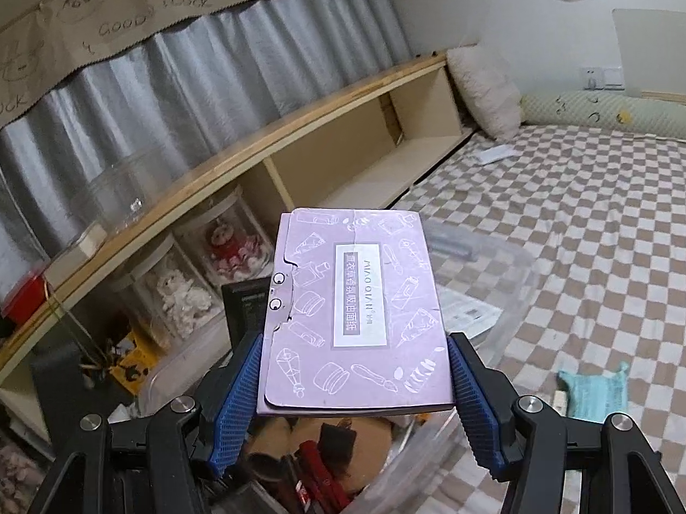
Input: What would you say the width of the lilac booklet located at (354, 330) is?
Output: 6.2 centimetres
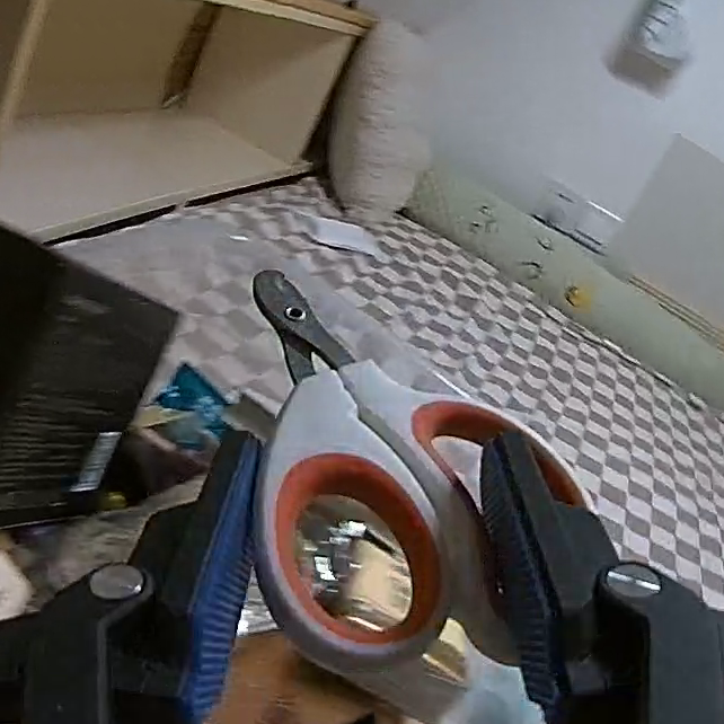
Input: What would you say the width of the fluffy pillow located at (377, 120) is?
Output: 15.4 centimetres
